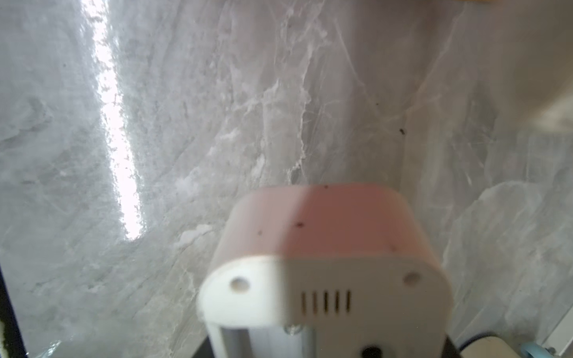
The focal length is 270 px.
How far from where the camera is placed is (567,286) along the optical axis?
264mm

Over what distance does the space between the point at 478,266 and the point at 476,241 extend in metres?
0.025

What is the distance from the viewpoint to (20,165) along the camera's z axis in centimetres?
15.0

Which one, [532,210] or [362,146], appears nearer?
[362,146]

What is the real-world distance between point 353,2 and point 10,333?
271mm

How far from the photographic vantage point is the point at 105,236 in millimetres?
167

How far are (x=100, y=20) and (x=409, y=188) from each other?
21.2 centimetres

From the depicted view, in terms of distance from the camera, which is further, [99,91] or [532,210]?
[532,210]

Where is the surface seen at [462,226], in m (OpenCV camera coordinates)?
(0.150, 0.038, 0.215)

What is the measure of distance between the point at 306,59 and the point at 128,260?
0.157 meters

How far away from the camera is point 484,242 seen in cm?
22.5

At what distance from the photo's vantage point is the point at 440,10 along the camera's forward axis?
0.165 meters

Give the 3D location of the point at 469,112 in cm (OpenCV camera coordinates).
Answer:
(14.0, -4.8, 18.9)

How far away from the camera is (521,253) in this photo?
0.779 feet

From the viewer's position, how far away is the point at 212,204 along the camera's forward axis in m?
0.173

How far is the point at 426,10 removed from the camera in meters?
0.163

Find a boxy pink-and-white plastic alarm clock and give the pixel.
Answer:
[323, 248]

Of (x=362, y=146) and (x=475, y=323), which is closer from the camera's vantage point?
(x=362, y=146)
